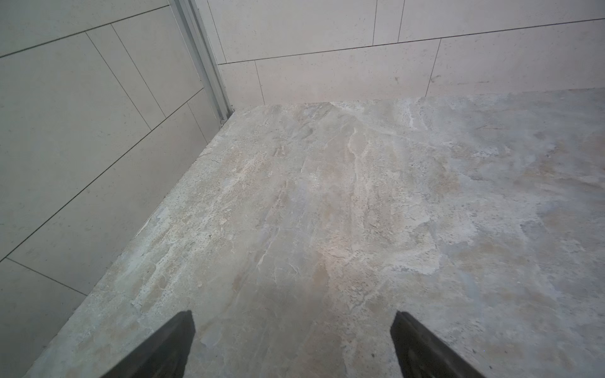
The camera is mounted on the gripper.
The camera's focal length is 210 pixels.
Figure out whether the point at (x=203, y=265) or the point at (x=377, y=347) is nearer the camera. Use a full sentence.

Of the point at (x=377, y=347) and the point at (x=203, y=265), the lower depth value goes to the point at (x=377, y=347).

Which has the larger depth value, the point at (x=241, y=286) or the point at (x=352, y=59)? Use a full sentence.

Of the two, the point at (x=241, y=286) and the point at (x=352, y=59), the farther is the point at (x=352, y=59).

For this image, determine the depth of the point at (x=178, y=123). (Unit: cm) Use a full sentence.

The point at (x=178, y=123) appears at a camera distance of 38.4 centimeters.

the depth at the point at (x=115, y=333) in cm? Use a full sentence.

By my estimate, the point at (x=115, y=333) is 18.1 centimeters from the camera.

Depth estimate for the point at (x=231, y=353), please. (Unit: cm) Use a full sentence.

The point at (x=231, y=353) lies at roughly 15.8 centimeters from the camera.

